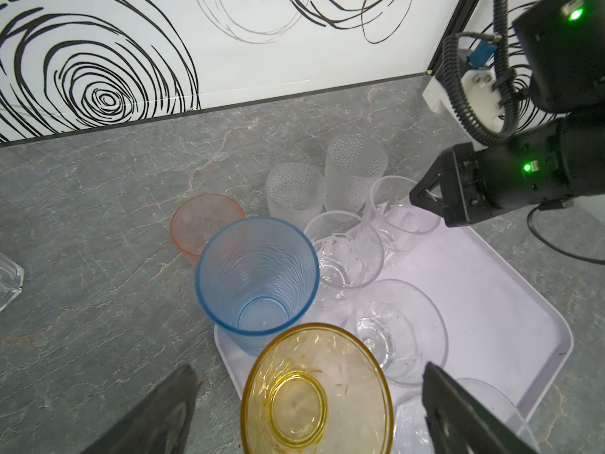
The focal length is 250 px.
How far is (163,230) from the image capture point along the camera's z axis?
1.134 ft

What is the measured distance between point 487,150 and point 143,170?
0.44m

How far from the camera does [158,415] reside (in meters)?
0.07

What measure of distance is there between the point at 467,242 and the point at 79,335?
19.92 inches

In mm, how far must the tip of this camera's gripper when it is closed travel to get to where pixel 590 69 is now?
205

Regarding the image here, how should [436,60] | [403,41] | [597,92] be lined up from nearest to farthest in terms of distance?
[597,92] < [403,41] < [436,60]

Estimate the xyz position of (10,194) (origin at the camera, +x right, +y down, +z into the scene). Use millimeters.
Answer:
(-387, -41, 350)

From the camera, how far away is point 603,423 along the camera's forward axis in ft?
0.89

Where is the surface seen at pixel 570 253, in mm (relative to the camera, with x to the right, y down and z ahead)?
(432, 40, 395)

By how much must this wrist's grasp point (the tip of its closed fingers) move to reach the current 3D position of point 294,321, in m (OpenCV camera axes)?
(-0.007, 0.002, 0.063)

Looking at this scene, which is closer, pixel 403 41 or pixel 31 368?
pixel 31 368

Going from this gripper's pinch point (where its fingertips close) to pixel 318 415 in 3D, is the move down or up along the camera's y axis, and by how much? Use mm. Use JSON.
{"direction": "down", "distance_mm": 122}

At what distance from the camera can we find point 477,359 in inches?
11.56

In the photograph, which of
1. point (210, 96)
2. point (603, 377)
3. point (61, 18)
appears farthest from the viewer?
point (210, 96)

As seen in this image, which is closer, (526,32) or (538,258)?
(526,32)

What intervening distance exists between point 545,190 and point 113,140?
54.6cm

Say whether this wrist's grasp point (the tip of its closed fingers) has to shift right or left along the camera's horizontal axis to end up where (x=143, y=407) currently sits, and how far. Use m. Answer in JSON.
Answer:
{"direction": "left", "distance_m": 0.046}

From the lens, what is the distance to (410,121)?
21.25 inches

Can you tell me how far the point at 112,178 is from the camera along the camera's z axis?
0.38m

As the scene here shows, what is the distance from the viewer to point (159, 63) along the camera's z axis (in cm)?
44.2

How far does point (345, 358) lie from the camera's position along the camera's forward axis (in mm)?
171

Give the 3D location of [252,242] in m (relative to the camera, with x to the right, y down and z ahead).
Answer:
(-0.040, 0.012, 0.205)

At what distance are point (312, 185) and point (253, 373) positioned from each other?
0.22 meters

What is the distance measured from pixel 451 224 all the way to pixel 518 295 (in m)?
0.22

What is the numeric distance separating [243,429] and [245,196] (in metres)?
0.30

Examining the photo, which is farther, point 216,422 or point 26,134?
point 26,134

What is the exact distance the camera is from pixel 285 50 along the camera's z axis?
50.9 centimetres
